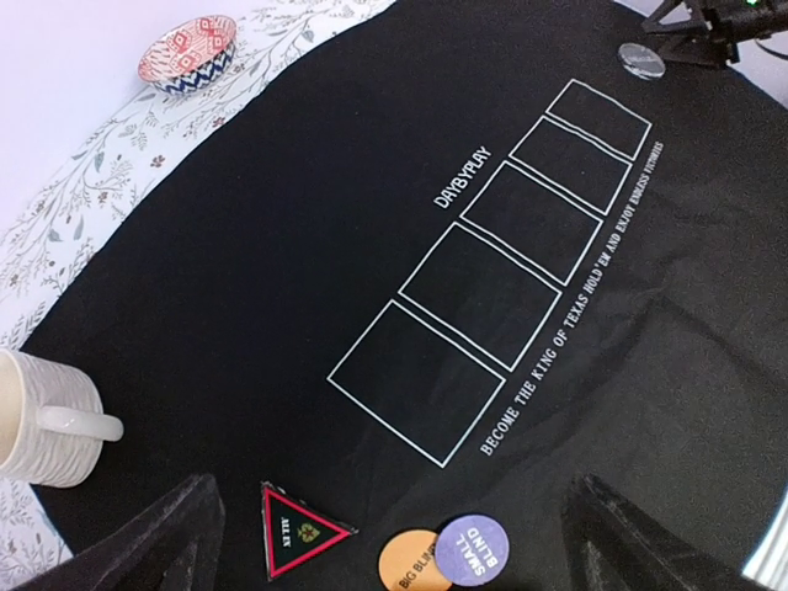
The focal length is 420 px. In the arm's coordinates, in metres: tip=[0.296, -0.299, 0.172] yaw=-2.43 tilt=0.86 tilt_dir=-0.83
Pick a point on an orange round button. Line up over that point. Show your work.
Orange round button: pixel (406, 566)
Going straight down, the gripper lands at: (402, 478)
Error right in the picture ≈ 0.003 m
Error up in the picture ≈ -0.058 m
Picture right, in the arm's axes = (cos(yaw), sin(yaw)) = (cos(-2.43), sin(-2.43)) = (-0.757, -0.653)
Picture up, in the arm's axes = (-sin(yaw), cos(yaw)) = (0.653, -0.757)
Move = error right × picture right + error up × picture up = 0.003 × (-0.757, -0.653) + (-0.058) × (0.653, -0.757) = (-0.040, 0.042) m
Goal = tip + move = (0.296, -0.299) + (-0.040, 0.042) = (0.256, -0.257) m
Length of the move = √((-0.040)² + 0.042²) = 0.058 m
Lined up already (within 0.02 m)? 0.058 ≥ 0.02, so no
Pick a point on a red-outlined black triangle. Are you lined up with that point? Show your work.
Red-outlined black triangle: pixel (272, 495)
Going straight down, the gripper lands at: (402, 478)
Error right in the picture ≈ -0.082 m
Error up in the picture ≈ -0.014 m
Picture right, in the arm's axes = (cos(yaw), sin(yaw)) = (cos(-2.43), sin(-2.43)) = (-0.757, -0.653)
Picture up, in the arm's axes = (-sin(yaw), cos(yaw)) = (0.653, -0.757)
Move = error right × picture right + error up × picture up = -0.082 × (-0.757, -0.653) + (-0.014) × (0.653, -0.757) = (0.053, 0.064) m
Goal = tip + move = (0.296, -0.299) + (0.053, 0.064) = (0.349, -0.235) m
Length of the move = √(0.053² + 0.064²) = 0.083 m
Lined up (within 0.02 m)? 0.083 ≥ 0.02, so no
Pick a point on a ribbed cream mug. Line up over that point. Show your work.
Ribbed cream mug: pixel (56, 427)
Going straight down, the gripper lands at: (402, 478)
Error right in the picture ≈ -0.214 m
Error up in the picture ≈ 0.010 m
Picture right, in the arm's axes = (cos(yaw), sin(yaw)) = (cos(-2.43), sin(-2.43)) = (-0.757, -0.653)
Picture up, in the arm's axes = (-sin(yaw), cos(yaw)) = (0.653, -0.757)
Move = error right × picture right + error up × picture up = -0.214 × (-0.757, -0.653) + 0.010 × (0.653, -0.757) = (0.169, 0.132) m
Goal = tip + move = (0.296, -0.299) + (0.169, 0.132) = (0.465, -0.167) m
Length of the move = √(0.169² + 0.132²) = 0.214 m
Lined up already (within 0.02 m)? 0.214 ≥ 0.02, so no
